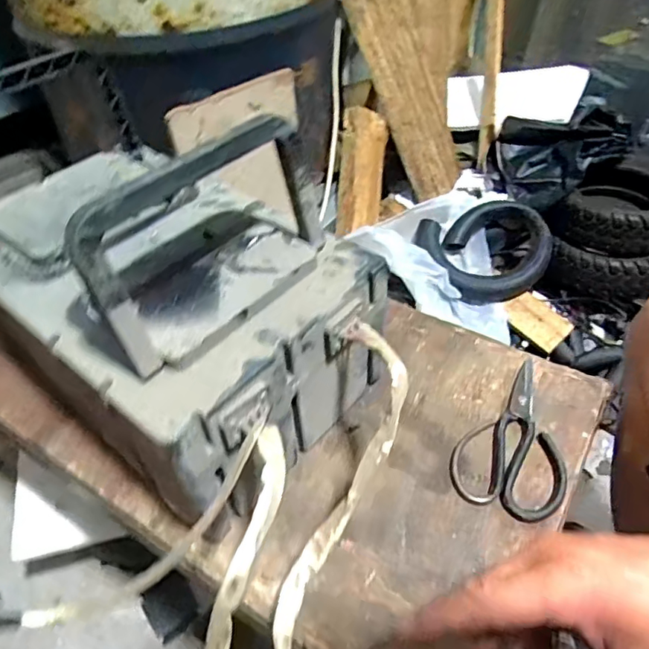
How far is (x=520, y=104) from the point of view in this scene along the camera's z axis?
1.204 m

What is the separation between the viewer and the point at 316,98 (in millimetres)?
997

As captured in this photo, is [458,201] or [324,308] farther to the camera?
[458,201]

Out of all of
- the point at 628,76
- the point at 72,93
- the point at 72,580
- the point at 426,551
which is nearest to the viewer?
the point at 426,551

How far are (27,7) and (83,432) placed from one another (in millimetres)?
686

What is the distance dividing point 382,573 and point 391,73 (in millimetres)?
930

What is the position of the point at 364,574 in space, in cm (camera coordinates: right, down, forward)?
(3.0, 18.9, 40.9)

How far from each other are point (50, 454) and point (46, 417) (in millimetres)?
44

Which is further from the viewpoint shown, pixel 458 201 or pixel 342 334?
pixel 458 201

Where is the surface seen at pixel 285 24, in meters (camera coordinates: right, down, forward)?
(-0.063, -0.480, 0.863)

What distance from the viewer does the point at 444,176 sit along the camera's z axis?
3.530 ft

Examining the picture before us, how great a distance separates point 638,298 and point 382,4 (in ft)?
2.425

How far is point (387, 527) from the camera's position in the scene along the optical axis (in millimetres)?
433

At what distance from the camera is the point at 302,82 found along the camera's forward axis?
0.949 metres

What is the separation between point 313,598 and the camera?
397mm

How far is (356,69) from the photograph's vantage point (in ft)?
4.055

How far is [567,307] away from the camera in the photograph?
1084mm

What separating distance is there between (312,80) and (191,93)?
217 millimetres

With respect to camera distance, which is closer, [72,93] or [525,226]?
[72,93]

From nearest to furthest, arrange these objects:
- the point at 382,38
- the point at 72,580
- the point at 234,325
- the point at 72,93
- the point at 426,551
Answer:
the point at 234,325 → the point at 426,551 → the point at 72,580 → the point at 72,93 → the point at 382,38

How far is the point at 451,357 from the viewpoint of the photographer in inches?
22.05

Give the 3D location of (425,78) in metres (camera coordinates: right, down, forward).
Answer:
(0.199, -0.486, 1.065)

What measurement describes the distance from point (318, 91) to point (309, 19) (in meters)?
0.128
